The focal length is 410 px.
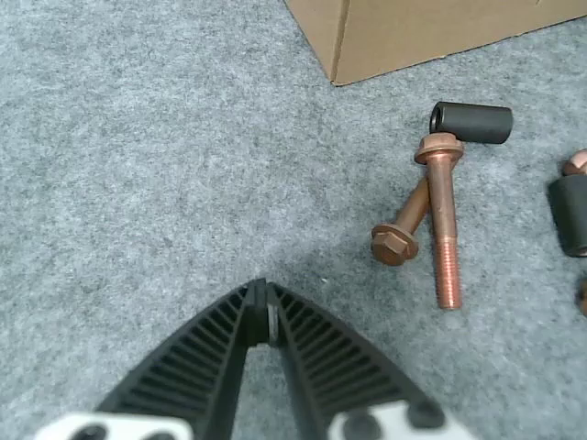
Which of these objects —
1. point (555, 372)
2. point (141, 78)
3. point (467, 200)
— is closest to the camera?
point (555, 372)

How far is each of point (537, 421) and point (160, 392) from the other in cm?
14.8

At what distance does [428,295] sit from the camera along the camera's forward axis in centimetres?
17.7

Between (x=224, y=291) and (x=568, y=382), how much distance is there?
0.143 meters

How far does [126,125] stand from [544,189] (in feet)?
0.677

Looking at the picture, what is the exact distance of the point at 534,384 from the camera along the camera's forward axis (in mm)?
164

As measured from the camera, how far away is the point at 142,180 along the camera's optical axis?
0.193m

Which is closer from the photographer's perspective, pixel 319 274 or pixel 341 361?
pixel 341 361

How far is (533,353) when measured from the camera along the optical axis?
0.169 meters

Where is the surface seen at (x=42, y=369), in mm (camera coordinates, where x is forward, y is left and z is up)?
(157, 95, -57)

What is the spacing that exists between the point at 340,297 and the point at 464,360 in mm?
55

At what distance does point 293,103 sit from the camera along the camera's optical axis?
216 millimetres

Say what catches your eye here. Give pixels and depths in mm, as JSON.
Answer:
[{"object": "grey tabletop", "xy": [138, 165], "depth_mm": 196}, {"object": "black sleeve", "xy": [471, 123], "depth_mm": 198}, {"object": "cardboard box", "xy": [413, 37], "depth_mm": 198}]

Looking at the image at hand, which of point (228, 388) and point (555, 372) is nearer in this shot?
point (228, 388)

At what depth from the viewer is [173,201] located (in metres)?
0.189

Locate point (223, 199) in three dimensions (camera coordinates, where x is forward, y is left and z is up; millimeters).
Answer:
(191, 32, 10)

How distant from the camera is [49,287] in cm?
17.1

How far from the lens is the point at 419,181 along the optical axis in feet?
0.636
